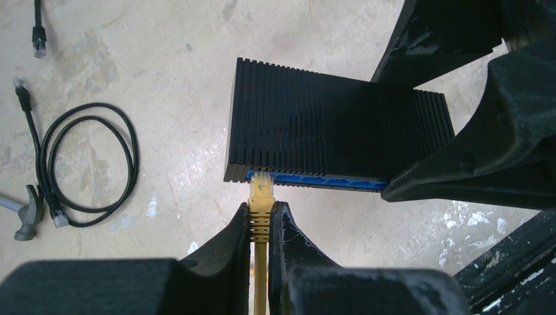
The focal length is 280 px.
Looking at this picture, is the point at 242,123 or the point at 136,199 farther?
the point at 136,199

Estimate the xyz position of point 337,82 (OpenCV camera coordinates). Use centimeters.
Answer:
(3.3, -4.7, 17.1)

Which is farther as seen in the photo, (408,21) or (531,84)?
(408,21)

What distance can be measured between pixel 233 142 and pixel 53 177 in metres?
0.33

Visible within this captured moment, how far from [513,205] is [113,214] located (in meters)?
0.37

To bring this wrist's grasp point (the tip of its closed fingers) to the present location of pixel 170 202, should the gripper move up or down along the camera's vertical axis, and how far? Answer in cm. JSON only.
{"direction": "down", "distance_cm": 2.4}

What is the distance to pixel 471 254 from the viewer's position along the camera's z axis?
0.883ft

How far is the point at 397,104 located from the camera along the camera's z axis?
0.577ft

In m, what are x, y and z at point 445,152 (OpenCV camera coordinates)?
(0.065, -0.003, 0.111)

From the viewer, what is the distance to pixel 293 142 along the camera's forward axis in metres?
0.15

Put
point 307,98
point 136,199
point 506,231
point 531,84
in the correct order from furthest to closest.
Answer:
point 136,199 > point 506,231 > point 307,98 > point 531,84

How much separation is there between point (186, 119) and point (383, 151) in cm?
24.0

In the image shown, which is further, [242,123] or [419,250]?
[419,250]

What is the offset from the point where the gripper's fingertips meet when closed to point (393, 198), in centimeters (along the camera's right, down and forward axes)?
(7.1, -0.2, 1.1)

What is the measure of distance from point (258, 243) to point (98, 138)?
1.005ft

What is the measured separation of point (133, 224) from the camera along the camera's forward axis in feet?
1.07

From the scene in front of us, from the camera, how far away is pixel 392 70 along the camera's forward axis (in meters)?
0.17

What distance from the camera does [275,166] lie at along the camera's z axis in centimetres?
14.2

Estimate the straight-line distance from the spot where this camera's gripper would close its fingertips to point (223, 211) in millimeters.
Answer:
174

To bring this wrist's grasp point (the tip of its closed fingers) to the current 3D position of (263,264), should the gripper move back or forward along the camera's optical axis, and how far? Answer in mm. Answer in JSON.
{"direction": "back", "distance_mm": 22}

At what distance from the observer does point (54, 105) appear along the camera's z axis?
13.96 inches

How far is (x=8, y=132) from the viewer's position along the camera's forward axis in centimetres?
36.2

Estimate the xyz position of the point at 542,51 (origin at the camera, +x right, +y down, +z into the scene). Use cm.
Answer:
(5.8, -2.4, 6.2)

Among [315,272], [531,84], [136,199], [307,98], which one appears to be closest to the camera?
[315,272]

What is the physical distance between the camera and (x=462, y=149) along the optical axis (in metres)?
0.10

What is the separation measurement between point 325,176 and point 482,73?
0.784 feet

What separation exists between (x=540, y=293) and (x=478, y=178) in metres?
0.24
